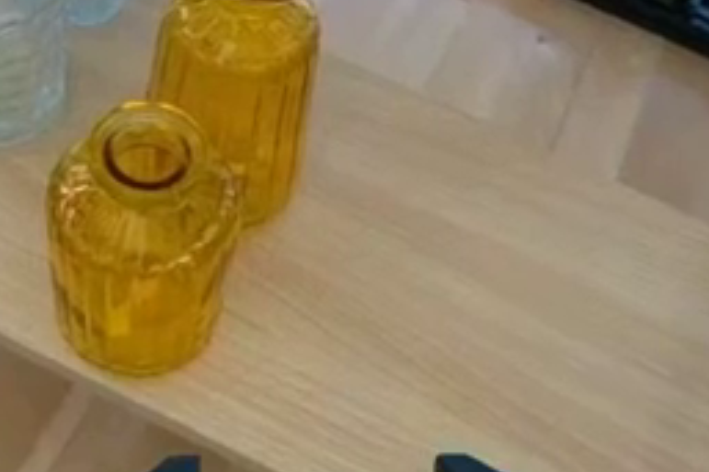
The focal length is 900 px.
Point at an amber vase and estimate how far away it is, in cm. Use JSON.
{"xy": [238, 40], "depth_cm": 28.8}
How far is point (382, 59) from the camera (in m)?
0.62
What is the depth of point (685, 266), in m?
0.38
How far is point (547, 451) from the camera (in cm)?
33.7
